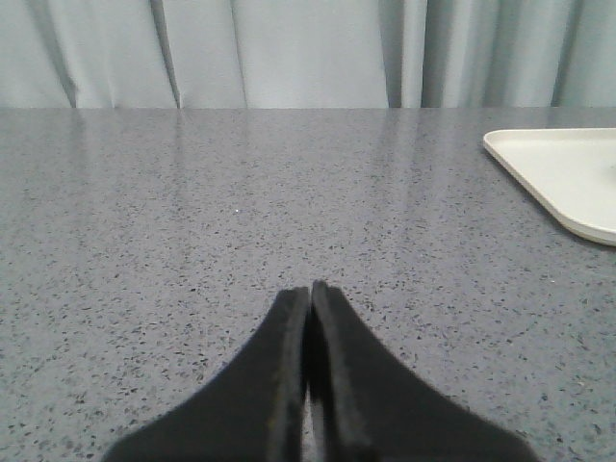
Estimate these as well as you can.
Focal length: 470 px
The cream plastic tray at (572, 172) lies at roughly 401 millimeters from the camera.
